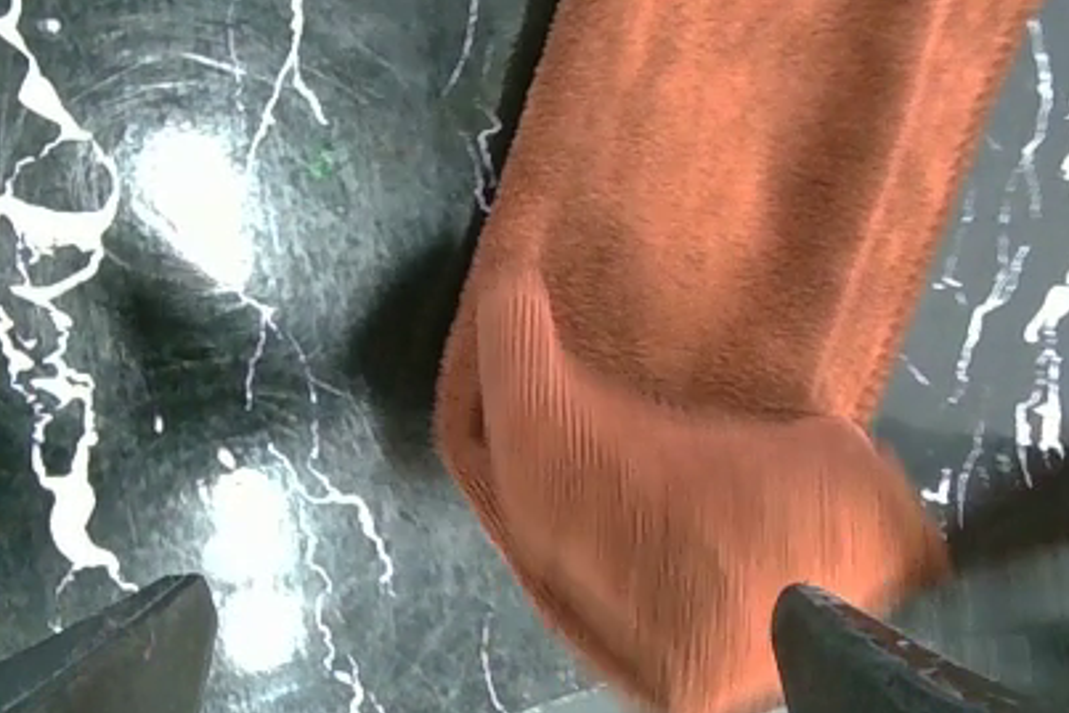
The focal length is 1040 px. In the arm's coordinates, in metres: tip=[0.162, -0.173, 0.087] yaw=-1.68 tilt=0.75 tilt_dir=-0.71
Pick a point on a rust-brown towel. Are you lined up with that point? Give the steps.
Rust-brown towel: at (794, 9)
Spot straight below the gripper: (315, 468)
Offset right in the picture ~ 0.115 m
Offset up in the picture ~ 0.099 m
Picture right, in the arm's axes = (cos(yaw), sin(yaw)) = (cos(-1.68), sin(-1.68)) = (-0.109, -0.994)
Picture up, in the arm's axes = (-sin(yaw), cos(yaw)) = (0.994, -0.109)
Move = offset right * picture right + offset up * picture up = 0.115 * (-0.109, -0.994) + 0.099 * (0.994, -0.109) = (0.086, -0.125) m
Goal = tip + move = (0.162, -0.173) + (0.086, -0.125) = (0.248, -0.298) m
Distance to move = sqrt(0.086**2 + (-0.125)**2) = 0.152 m
Lined up (within 0.02 m)? 0.152 >= 0.02, so no
